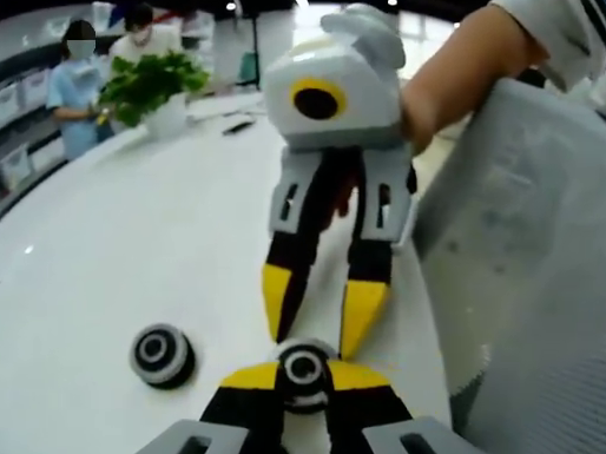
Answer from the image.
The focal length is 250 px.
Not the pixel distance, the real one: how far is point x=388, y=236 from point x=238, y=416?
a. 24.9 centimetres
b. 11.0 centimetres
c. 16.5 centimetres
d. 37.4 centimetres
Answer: b. 11.0 centimetres
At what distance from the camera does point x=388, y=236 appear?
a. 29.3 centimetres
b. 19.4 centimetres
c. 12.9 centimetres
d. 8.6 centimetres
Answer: c. 12.9 centimetres
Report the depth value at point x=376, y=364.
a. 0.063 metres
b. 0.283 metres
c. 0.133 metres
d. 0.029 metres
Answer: c. 0.133 metres
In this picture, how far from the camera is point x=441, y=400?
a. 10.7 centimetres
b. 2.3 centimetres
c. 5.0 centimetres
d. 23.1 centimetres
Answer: a. 10.7 centimetres
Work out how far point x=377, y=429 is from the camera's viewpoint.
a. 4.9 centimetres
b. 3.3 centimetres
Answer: a. 4.9 centimetres
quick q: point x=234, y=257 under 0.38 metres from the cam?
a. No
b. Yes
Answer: b. Yes
